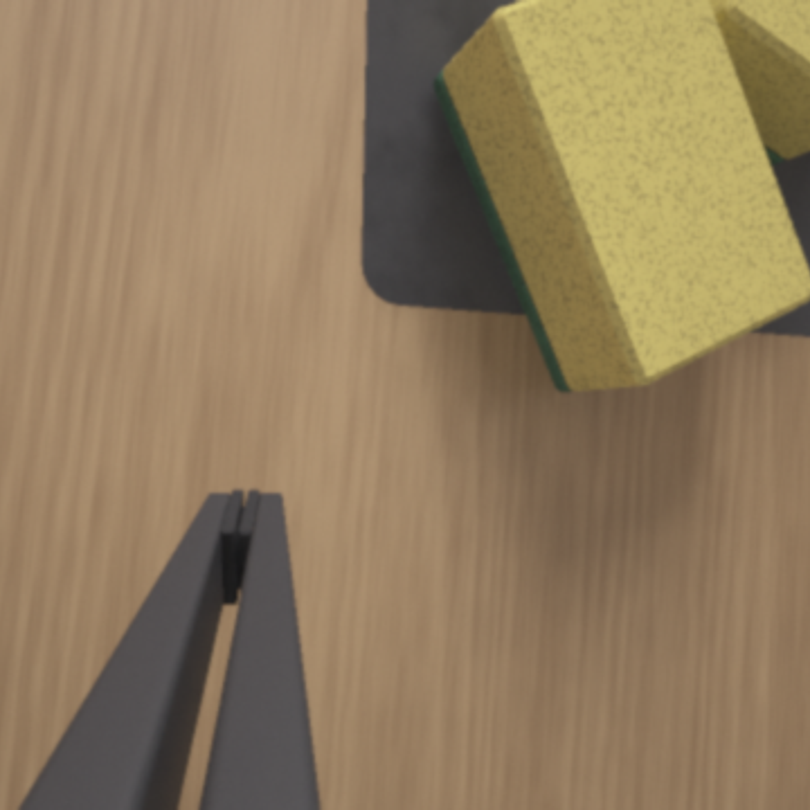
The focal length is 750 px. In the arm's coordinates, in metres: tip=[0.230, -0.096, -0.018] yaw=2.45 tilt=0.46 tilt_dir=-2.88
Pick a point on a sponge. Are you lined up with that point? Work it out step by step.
Sponge: at (622, 185)
Spot straight below the gripper: (216, 504)
Offset right in the image ≈ 0.097 m
Offset up in the image ≈ 0.083 m
Image right, in the arm's axes = (cos(yaw), sin(yaw)) = (cos(2.45), sin(2.45)) = (-0.770, 0.638)
Image up, in the arm's axes = (-sin(yaw), cos(yaw)) = (-0.638, -0.770)
Move = offset right · image right + offset up · image up = 0.097 · (-0.770, 0.638) + 0.083 · (-0.638, -0.770) = (-0.128, -0.002) m
New position = tip + move = (0.230, -0.096) + (-0.128, -0.002) = (0.102, -0.098) m
Distance to move = √((-0.128)² + (-0.002)²) = 0.128 m
Lined up (within 0.02 m)? 0.128 ≥ 0.02, so no
